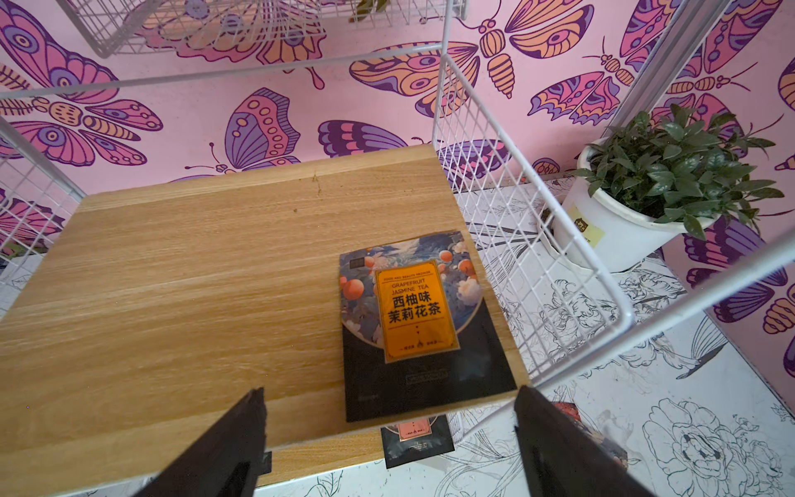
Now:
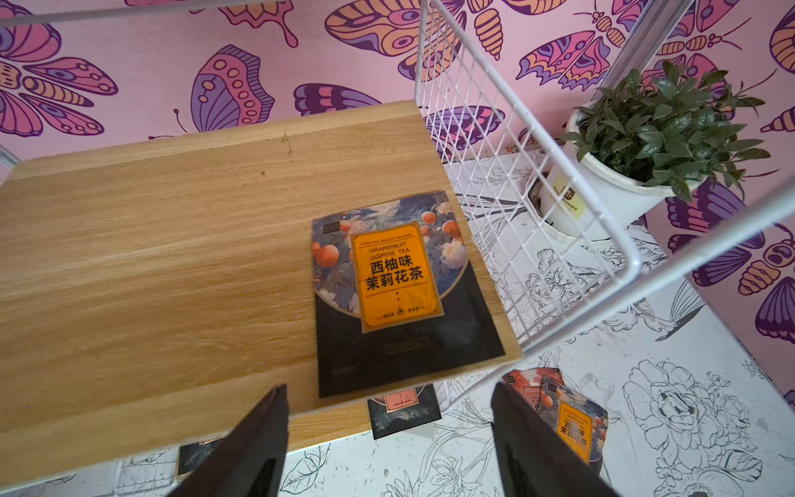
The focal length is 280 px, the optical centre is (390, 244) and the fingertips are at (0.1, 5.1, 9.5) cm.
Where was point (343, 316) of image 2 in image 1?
[367, 346]
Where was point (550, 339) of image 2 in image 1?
[563, 374]
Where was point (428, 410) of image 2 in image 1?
[441, 440]
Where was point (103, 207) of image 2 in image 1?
[156, 238]
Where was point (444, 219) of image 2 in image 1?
[459, 258]
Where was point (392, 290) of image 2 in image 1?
[412, 324]
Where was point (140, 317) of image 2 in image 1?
[187, 340]
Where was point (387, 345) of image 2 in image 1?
[408, 376]
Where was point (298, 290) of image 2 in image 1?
[327, 320]
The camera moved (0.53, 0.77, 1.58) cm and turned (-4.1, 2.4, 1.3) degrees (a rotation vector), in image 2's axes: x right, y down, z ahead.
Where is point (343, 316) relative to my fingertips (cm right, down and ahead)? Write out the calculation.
Same point in image 1: (367, 346)
Lens distortion: small
With the camera's turn undone = (367, 346) rotated by (4.1, -2.4, -1.3) degrees = (358, 325)
Disparity in x = 358 − 343 = 15 px
Pixels from centre = 358 − 390 = -32 px
Depth = (focal length × move right − pixels from centre × move ahead) ÷ disparity = (280 × 0.53 − (-32) × 1.58) ÷ 15 = (148.4 − (-50.56)) ÷ 15 = 198.96 ÷ 15 = 13.3 cm
Right of the camera ≈ -2.3 cm
Down from the camera ≈ 3.2 cm
Offset = (right, down, depth) − fingertips = (-2.3, 3.2, 13.3) − (0.1, 5.1, 9.5) = (-2.4, -1.9, 3.8) cm
Would closing now pinch that exact spot? no
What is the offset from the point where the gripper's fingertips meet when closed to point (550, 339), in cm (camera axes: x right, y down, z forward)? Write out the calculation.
Same point in image 1: (563, 374)
Lens distortion: small
With the camera's turn undone = (563, 374) rotated by (4.1, -2.4, -1.3) degrees = (545, 344)
Disparity in x = 545 − 550 = -5 px, too small to triangulate
Estimated depth ≈ 10.8 cm
Right of the camera ≈ 6.2 cm
Down from the camera ≈ 3.4 cm
Offset = (right, down, depth) − fingertips = (6.2, 3.4, 10.8) − (0.1, 5.1, 9.5) = (6.1, -1.7, 1.3) cm
Would closing now pinch that exact spot? no
